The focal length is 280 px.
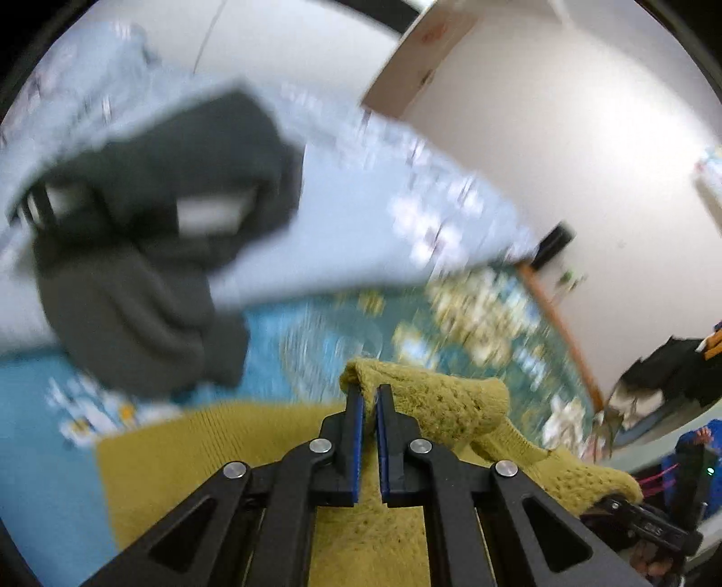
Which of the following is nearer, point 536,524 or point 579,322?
point 536,524

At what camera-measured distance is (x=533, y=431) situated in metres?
0.456

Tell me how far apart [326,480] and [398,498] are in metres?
0.020

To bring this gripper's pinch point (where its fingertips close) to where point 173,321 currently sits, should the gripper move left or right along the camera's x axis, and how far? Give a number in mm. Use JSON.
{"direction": "left", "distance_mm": 178}

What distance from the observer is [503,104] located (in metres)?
1.556

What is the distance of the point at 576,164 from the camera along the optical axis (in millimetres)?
1321

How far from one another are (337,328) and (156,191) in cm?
28.3

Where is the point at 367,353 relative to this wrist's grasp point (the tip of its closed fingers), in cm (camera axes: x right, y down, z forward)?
(0.3, 1.6, 24.9)

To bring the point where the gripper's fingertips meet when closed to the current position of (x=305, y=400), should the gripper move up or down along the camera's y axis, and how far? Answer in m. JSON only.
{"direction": "down", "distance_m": 0.060}

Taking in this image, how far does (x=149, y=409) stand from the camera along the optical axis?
0.672 ft

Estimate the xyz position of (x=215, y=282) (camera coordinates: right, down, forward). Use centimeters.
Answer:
(-16.7, -3.8, 27.4)

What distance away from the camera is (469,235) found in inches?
25.71

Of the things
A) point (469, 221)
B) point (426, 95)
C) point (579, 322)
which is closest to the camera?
point (469, 221)

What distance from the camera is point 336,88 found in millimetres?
1215

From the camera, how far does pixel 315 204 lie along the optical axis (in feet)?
1.439

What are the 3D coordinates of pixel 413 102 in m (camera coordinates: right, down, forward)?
(0.474, -2.134, 2.130)

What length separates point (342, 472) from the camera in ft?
0.226

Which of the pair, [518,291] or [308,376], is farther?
[518,291]

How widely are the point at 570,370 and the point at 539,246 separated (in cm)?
120.4

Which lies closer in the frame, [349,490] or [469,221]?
[349,490]

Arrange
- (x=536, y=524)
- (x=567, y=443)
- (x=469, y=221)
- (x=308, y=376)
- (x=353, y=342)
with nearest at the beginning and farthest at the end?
(x=536, y=524) < (x=308, y=376) < (x=353, y=342) < (x=567, y=443) < (x=469, y=221)

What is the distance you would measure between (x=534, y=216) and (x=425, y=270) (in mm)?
1748

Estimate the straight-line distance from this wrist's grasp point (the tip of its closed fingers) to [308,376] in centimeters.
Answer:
20.3

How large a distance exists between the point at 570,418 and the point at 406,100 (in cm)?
292.9

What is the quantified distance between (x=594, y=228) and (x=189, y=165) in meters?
2.147

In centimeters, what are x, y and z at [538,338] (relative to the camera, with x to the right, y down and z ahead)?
(50.2, 6.3, 69.3)

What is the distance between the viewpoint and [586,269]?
4.777 feet
